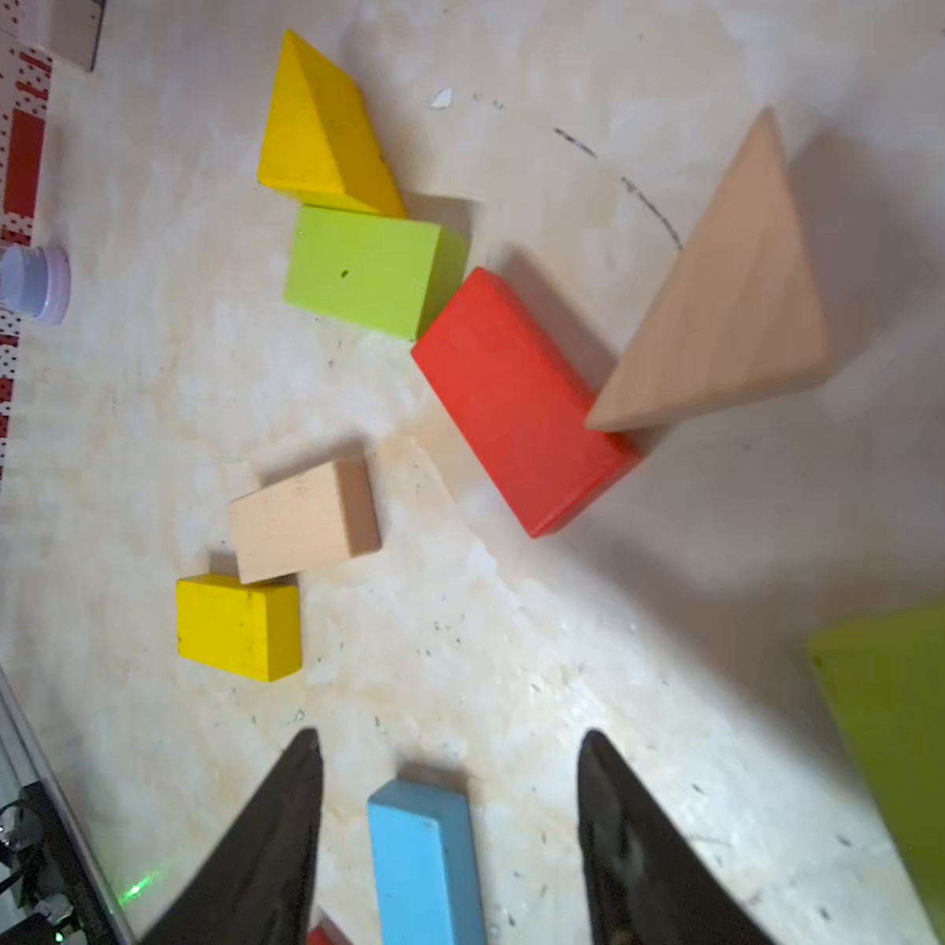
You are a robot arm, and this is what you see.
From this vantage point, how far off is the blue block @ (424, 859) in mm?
around 148mm
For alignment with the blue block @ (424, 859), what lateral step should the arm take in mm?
left by 4mm
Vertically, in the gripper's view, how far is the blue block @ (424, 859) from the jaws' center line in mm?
down by 70mm
